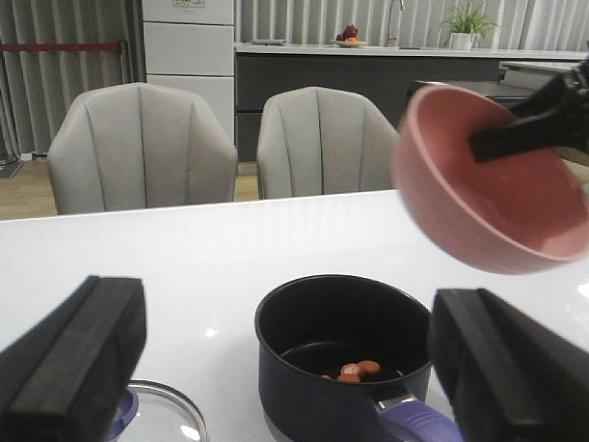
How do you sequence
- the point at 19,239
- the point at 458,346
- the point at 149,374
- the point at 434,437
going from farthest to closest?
the point at 19,239 → the point at 149,374 → the point at 434,437 → the point at 458,346

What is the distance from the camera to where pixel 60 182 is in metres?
1.175

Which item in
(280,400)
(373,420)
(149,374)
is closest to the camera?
(373,420)

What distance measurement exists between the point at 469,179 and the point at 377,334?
22.9cm

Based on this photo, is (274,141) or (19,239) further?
(274,141)

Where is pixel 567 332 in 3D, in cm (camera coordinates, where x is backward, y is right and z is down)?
(-59.5, 33.6, 13.7)

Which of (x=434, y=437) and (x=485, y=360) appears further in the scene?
(x=434, y=437)

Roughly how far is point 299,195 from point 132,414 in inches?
43.80

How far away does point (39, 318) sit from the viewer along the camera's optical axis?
573mm

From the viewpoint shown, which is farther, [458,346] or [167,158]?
[167,158]

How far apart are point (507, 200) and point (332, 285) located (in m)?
0.227

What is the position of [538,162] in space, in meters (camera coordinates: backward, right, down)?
(-0.321, 0.164, -0.039)

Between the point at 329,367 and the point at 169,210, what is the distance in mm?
507

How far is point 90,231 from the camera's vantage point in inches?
31.48

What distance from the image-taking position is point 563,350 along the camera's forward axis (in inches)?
3.04

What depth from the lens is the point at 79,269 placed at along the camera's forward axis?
68.2 cm

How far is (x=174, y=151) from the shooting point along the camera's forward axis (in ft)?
4.395

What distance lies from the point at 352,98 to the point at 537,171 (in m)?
1.204

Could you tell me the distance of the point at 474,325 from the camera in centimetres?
9.1

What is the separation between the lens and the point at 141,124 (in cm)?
133.2

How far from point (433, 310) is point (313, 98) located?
4.637 feet

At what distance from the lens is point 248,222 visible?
2.832 ft

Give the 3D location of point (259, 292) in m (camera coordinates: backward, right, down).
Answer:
(-0.647, -0.047, 0.098)
